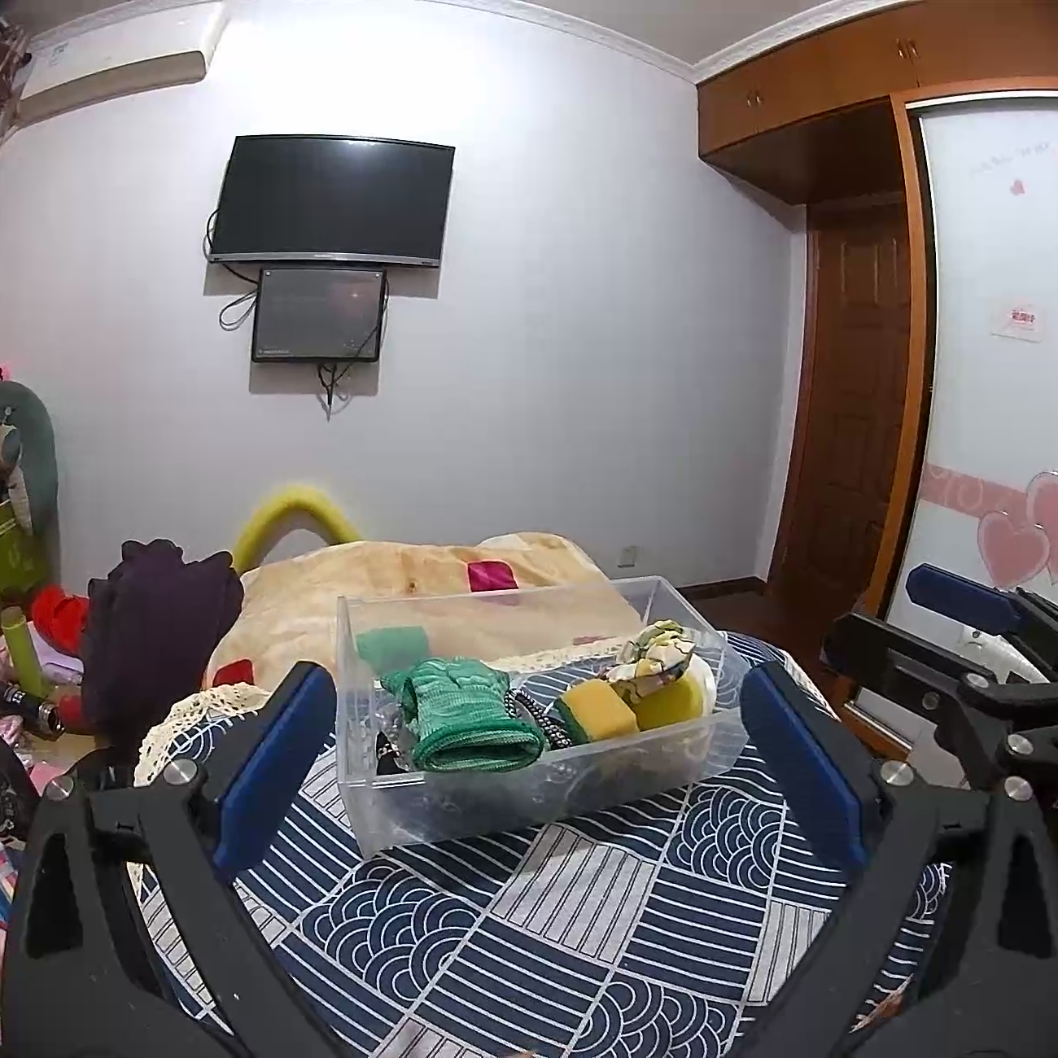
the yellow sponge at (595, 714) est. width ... 32 mm
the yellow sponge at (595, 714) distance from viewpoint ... 249 mm
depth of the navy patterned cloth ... 199 mm
